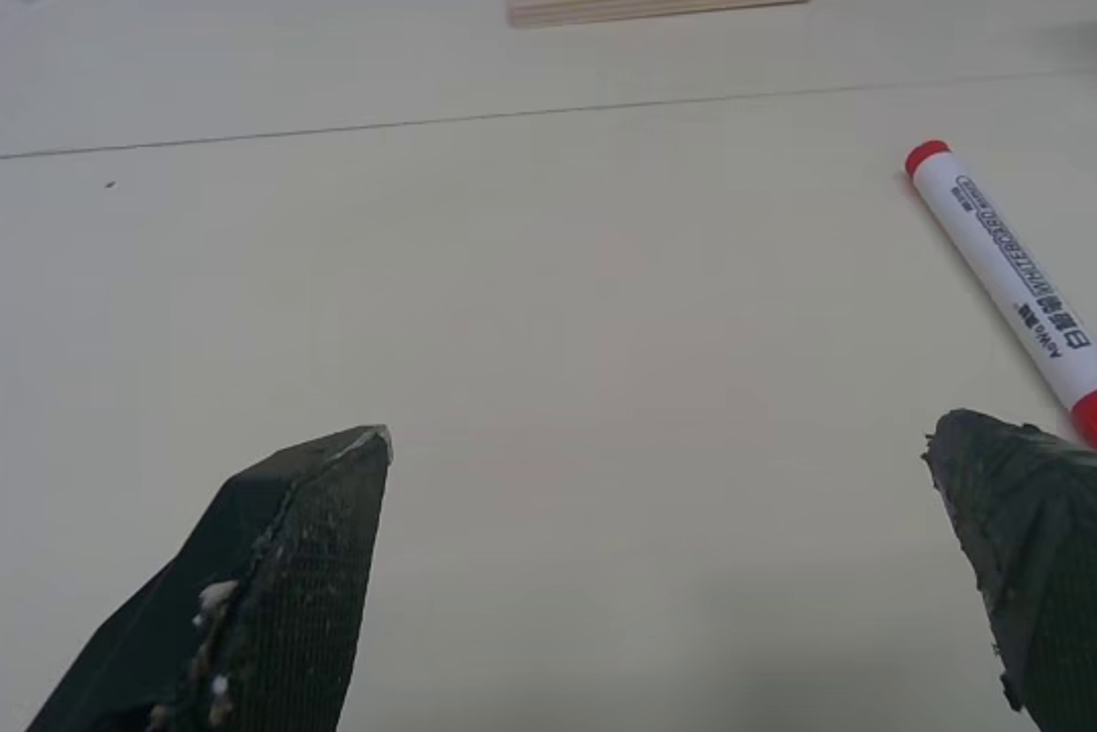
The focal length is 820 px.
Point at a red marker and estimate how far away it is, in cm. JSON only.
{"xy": [1028, 304], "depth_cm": 20.5}
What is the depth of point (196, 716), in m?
0.06
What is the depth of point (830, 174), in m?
0.26
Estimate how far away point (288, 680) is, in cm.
7.0
